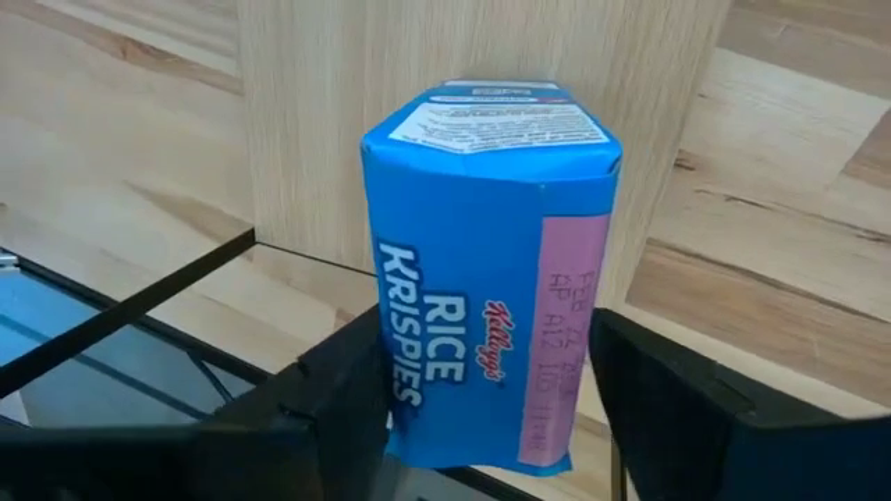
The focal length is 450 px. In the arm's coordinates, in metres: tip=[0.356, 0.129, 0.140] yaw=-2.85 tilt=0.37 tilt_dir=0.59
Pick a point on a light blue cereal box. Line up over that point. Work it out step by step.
Light blue cereal box: at (481, 320)
Spot straight below the gripper: (498, 327)
Offset right in the picture ≈ 0.002 m
Offset up in the picture ≈ 0.017 m
Picture right, in the arm's axes = (cos(yaw), sin(yaw)) = (cos(-2.85), sin(-2.85)) = (-0.958, -0.287)
Picture up, in the arm's axes = (-sin(yaw), cos(yaw)) = (0.287, -0.958)
Move = offset right × picture right + offset up × picture up = 0.002 × (-0.958, -0.287) + 0.017 × (0.287, -0.958) = (0.003, -0.017) m
Target = tip + move = (0.356, 0.129) + (0.003, -0.017) = (0.359, 0.112) m
Distance to move = √(0.003² + (-0.017)²) = 0.017 m
Lined up before moving (within 0.02 m)? 0.017 < 0.02, so yes
